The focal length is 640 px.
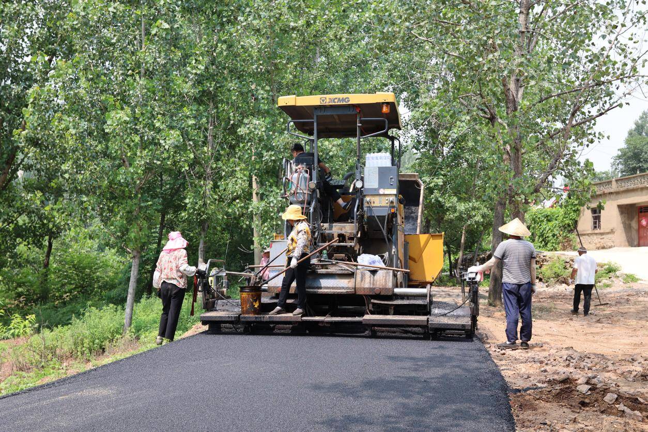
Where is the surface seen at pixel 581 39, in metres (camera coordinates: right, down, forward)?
(5.23, -3.59, 13.03)

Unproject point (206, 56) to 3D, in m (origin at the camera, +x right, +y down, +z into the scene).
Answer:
(-3.27, -4.44, 17.84)

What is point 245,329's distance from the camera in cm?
912

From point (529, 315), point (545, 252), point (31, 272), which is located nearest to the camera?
point (529, 315)

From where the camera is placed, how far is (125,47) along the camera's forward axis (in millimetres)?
16109

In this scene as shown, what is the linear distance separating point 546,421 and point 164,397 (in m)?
3.04

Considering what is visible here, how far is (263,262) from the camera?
11688 millimetres

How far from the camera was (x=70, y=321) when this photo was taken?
2061 cm

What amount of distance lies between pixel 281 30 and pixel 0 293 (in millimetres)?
14239

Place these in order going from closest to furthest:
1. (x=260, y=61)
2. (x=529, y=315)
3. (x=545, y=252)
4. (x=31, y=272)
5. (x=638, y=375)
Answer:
(x=638, y=375)
(x=529, y=315)
(x=260, y=61)
(x=31, y=272)
(x=545, y=252)

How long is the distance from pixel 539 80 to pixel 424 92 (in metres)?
5.08

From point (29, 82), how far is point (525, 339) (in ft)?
57.9

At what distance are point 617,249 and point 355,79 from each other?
19779 mm

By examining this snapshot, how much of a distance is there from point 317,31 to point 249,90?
263 cm

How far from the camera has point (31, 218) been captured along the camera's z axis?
2134 cm

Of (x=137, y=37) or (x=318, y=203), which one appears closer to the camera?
(x=318, y=203)

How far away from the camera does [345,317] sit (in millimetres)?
9188

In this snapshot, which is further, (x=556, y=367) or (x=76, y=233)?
(x=76, y=233)

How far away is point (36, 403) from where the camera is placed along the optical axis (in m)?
5.29

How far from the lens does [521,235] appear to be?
8586 mm

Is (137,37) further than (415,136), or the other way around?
(415,136)

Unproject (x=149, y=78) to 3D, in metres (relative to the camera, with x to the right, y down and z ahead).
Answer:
(-4.47, -3.53, 16.44)

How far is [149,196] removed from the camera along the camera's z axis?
64.4 ft
